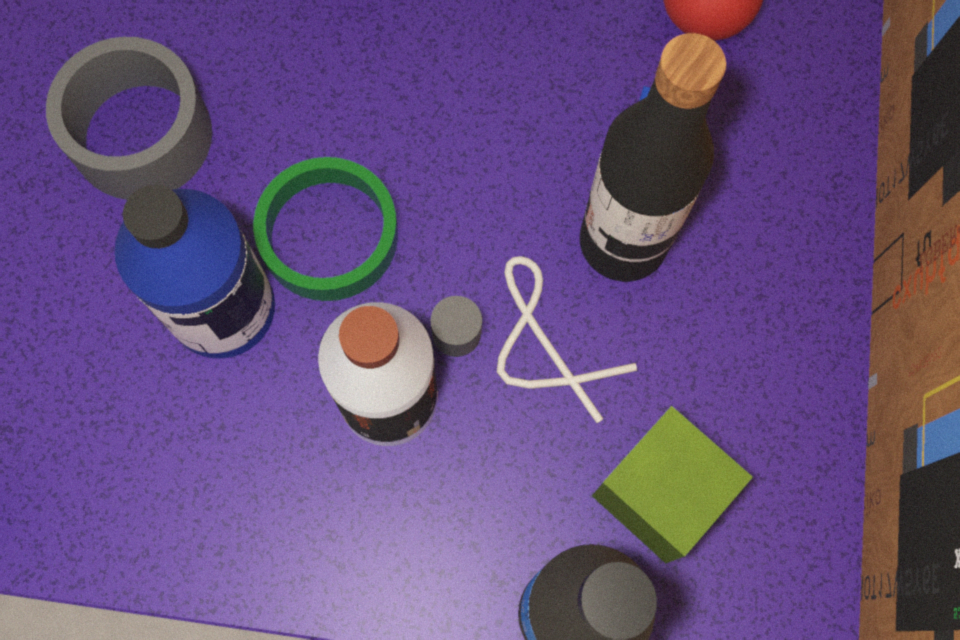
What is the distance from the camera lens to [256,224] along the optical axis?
27.48 inches

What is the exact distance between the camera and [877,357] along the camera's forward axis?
27.07 inches

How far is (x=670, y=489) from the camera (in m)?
0.62

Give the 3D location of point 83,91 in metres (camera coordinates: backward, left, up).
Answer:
(-0.720, 0.263, 0.152)

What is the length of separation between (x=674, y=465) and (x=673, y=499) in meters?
0.02

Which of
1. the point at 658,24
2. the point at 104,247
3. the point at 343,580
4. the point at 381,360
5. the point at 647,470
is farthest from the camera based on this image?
the point at 658,24

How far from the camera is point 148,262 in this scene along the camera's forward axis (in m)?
0.57

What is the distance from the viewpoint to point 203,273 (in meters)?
0.58

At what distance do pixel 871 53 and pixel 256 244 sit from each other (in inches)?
17.63

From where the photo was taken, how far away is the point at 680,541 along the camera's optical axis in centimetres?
60.8

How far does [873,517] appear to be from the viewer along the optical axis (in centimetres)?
65.6

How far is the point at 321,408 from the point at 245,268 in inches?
4.62

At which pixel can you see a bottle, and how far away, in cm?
(589,602), 43.3 cm

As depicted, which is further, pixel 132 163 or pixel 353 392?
pixel 132 163

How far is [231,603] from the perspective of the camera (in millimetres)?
654

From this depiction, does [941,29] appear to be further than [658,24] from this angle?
No

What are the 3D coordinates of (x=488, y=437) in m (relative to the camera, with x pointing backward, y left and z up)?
(-0.685, -0.005, -0.074)

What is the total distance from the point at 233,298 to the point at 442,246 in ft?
0.52
